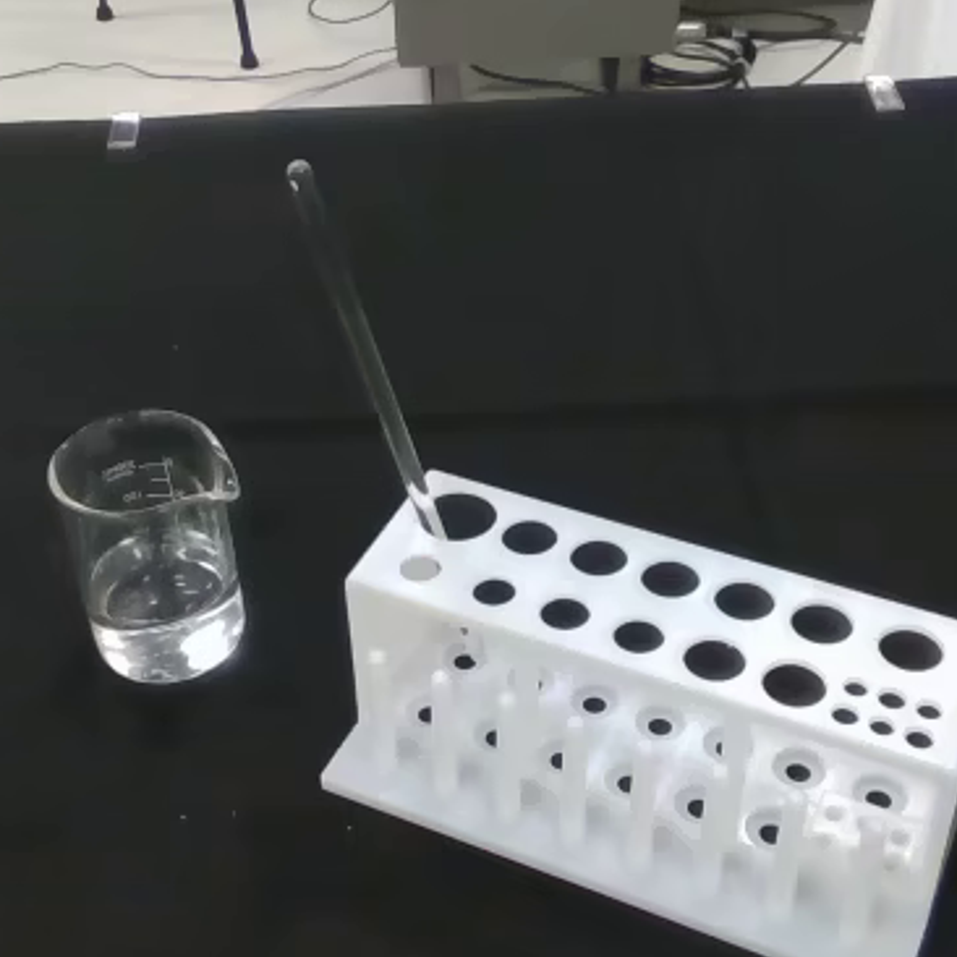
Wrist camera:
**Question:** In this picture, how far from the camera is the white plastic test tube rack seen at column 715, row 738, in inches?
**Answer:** About 22.2 inches

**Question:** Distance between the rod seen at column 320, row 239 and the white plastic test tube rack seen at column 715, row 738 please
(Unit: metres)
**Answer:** About 0.221 metres

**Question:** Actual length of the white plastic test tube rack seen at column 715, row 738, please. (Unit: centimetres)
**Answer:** About 22.6 centimetres

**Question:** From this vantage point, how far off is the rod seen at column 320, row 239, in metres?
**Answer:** About 0.530 metres

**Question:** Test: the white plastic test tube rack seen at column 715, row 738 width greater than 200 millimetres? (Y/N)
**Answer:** N

